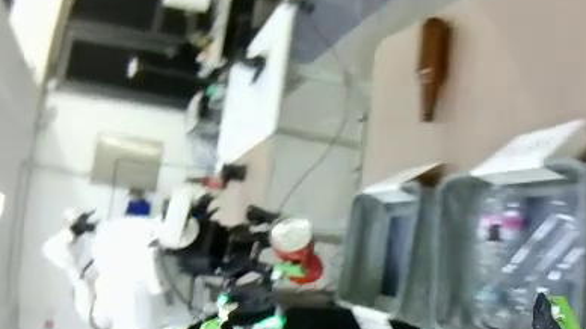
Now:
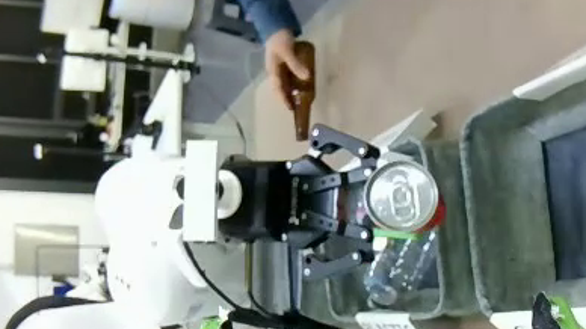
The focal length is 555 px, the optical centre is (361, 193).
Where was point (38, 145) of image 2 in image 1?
[133, 61]
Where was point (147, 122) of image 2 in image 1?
[249, 56]
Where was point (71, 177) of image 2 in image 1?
[163, 92]
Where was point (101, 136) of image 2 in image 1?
[199, 57]
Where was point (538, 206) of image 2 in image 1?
out of view
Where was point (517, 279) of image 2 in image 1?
out of view
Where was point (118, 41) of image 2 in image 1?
out of view
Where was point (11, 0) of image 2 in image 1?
out of view
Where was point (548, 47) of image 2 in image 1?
out of view
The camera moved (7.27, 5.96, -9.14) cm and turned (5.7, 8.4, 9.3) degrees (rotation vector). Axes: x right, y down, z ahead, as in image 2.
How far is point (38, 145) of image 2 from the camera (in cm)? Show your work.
In image 1: (133, 61)
Lens distortion: too large to triangulate
Depth by eye ~ 510.1 cm
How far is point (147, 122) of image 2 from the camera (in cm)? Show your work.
In image 1: (249, 56)
Lens distortion: too large to triangulate
Depth by eye ~ 239.3 cm
